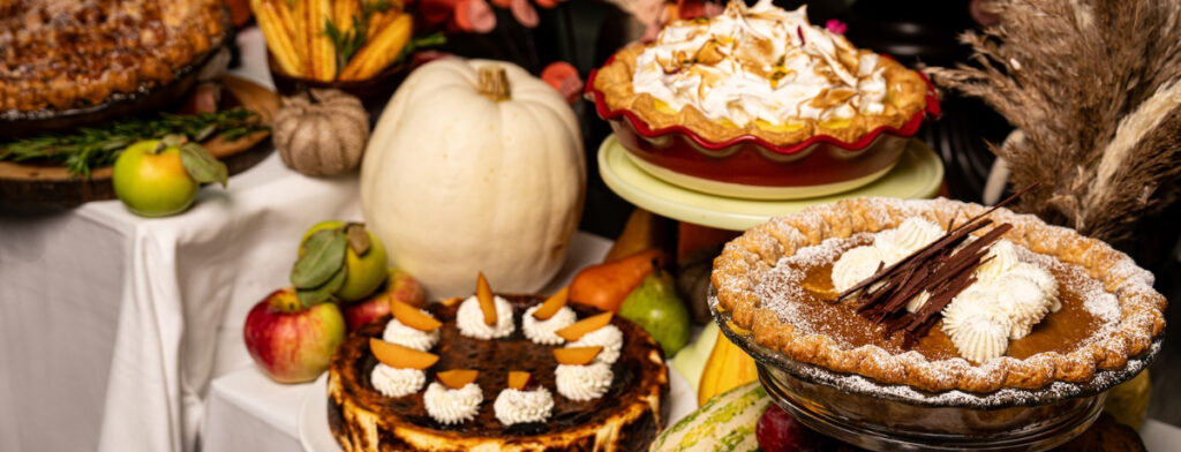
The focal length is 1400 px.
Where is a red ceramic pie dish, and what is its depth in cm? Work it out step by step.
Location: (759, 155)
Edges: (625, 148), (897, 158)
Size in the image = √((897 - 625)² + (158 - 148)²) = 272 px
Physical size ≈ 21.2 cm
Distance from the camera = focal length · physical size / size in the image = 1400 · 21.2 / 272 = 109.1 cm
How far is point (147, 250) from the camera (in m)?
1.258
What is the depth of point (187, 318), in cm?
130.4
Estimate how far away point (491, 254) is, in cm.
131.9
